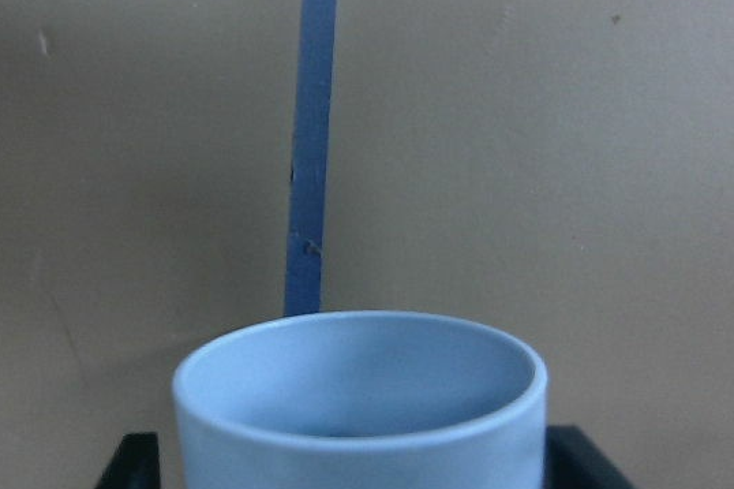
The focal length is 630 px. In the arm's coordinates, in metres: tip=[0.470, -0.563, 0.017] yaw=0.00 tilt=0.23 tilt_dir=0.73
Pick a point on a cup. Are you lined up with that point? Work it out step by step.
Cup: pixel (334, 426)
Going straight down, the gripper lands at: (347, 444)
Offset right in the image ≈ 0.000 m
Offset up in the image ≈ 0.001 m
Image right, in the arm's axes = (cos(yaw), sin(yaw)) = (cos(0.00), sin(0.00)) = (1.000, 0.000)
Image up, in the arm's axes = (-sin(yaw), cos(yaw)) = (0.000, 1.000)
Move = offset right × image right + offset up × image up = 0.000 × (1.000, 0.000) + 0.001 × (0.000, 1.000) = (0.000, 0.001) m
New position = tip + move = (0.470, -0.563) + (0.000, 0.001) = (0.470, -0.562) m
Length of the move = √(0.000² + 0.001²) = 0.001 m
Lined up (within 0.02 m)? 0.001 < 0.02, so yes
